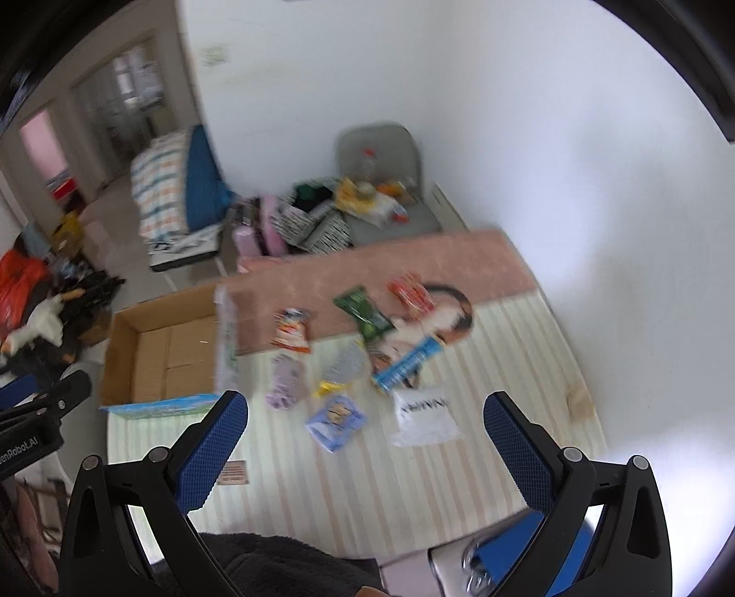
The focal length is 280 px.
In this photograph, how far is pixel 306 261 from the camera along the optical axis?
0.711 meters

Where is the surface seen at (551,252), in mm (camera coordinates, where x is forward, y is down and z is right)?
(589, -149, 470)

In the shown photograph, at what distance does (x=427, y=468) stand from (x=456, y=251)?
0.545 metres

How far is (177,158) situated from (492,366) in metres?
1.484

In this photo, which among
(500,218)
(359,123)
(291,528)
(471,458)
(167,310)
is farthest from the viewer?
(359,123)

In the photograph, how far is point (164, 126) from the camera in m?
2.545

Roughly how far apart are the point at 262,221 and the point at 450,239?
2.645 ft

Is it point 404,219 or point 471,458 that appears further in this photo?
point 404,219

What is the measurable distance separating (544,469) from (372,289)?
0.612m

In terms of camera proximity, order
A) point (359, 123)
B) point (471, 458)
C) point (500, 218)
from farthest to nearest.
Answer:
1. point (359, 123)
2. point (500, 218)
3. point (471, 458)

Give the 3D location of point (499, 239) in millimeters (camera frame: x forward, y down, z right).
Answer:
(765, -218, 406)

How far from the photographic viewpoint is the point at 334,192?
1.304 meters

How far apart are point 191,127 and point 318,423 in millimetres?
1463

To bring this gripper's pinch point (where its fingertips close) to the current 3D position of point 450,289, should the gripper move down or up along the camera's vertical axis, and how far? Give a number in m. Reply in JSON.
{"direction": "up", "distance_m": 0.091}

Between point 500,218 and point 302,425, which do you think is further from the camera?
point 500,218

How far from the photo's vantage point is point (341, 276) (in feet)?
2.245

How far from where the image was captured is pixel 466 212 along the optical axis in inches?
38.08

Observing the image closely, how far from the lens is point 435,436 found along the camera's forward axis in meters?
0.450

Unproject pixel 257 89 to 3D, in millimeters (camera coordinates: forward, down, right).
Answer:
(824, -900, -431)

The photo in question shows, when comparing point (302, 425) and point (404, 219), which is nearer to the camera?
point (302, 425)

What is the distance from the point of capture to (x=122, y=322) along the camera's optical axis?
51.4 centimetres

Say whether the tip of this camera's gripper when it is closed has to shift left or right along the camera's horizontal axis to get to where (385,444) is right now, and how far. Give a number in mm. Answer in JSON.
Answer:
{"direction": "right", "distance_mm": 38}

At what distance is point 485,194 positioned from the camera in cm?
81.4

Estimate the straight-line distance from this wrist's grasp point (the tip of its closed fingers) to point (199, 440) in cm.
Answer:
7.8

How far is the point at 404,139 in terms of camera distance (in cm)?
112.9

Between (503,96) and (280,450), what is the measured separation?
1.021 metres

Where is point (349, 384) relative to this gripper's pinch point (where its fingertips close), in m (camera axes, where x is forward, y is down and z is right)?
(0.410, 0.104, -0.029)
